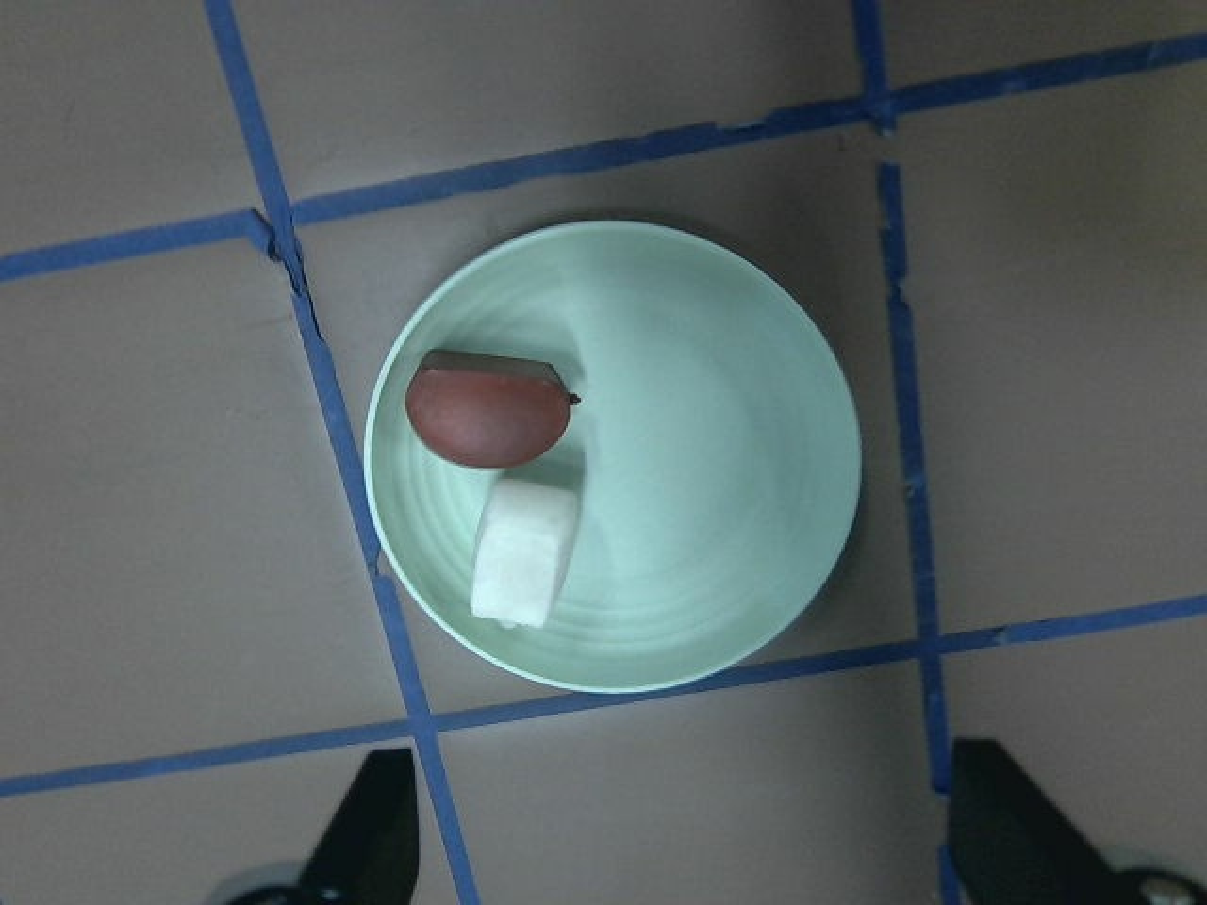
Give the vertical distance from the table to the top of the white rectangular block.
It reaches 5.6 centimetres.

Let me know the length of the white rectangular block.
It's 6.1 centimetres long.

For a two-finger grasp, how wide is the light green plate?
The light green plate: about 20.2 centimetres.

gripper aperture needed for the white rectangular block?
Best guess: 3.7 centimetres.

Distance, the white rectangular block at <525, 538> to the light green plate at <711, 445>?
About 9.2 centimetres.

